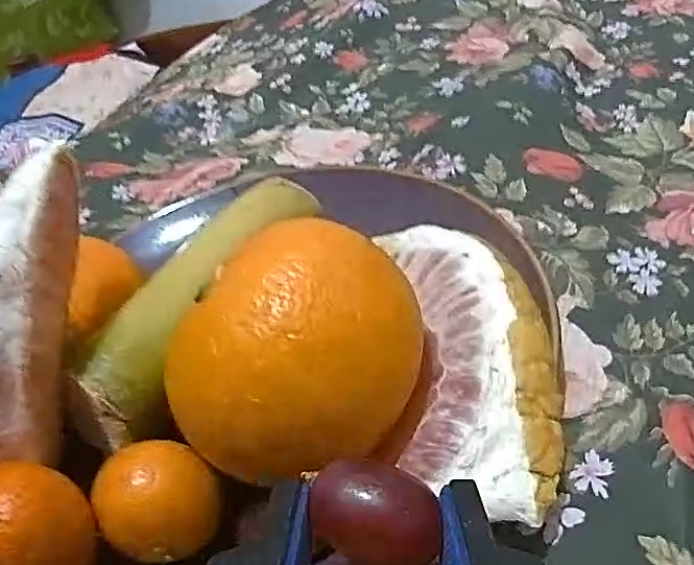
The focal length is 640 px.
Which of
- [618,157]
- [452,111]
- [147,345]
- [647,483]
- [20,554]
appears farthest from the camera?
[452,111]

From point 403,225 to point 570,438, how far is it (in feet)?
0.334

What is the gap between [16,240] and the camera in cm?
14.0

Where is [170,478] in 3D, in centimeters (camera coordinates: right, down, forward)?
(-4.1, 4.5, 14.2)

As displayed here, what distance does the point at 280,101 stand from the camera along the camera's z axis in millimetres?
412

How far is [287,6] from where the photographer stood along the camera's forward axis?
1.950 ft

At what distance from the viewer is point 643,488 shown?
0.145 meters

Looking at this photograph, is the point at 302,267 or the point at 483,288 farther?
the point at 483,288

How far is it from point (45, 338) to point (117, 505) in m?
0.044

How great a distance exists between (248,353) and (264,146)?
0.236 metres

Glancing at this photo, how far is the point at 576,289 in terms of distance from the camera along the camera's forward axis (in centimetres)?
20.4

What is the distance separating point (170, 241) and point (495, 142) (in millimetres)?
150

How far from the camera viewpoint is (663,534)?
13.5 cm

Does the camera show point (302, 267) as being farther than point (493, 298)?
No

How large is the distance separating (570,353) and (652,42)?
297 mm

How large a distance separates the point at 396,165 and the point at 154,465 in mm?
200

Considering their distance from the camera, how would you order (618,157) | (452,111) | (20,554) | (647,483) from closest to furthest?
1. (20,554)
2. (647,483)
3. (618,157)
4. (452,111)

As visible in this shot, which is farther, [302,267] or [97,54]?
[97,54]

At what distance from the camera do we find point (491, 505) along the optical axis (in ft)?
0.416

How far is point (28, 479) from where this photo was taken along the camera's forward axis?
131mm

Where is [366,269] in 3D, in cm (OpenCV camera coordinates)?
(0.4, -0.3, 14.1)

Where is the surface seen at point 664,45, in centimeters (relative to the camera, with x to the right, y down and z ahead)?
(20.5, -16.0, 36.8)

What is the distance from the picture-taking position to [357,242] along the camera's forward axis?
146 mm
